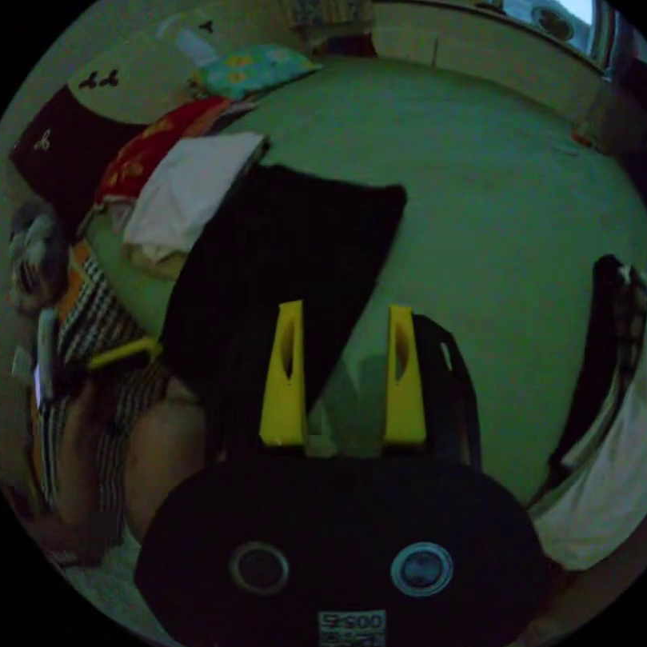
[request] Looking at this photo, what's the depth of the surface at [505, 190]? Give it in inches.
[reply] 12 in.
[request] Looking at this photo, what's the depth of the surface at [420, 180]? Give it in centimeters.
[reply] 36 cm.
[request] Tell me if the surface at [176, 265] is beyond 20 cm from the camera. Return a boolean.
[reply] True
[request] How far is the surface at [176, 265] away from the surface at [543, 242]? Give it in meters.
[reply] 0.74 m.
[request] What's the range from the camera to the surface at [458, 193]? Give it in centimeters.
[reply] 33 cm.
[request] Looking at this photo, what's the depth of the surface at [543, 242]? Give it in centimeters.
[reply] 27 cm.
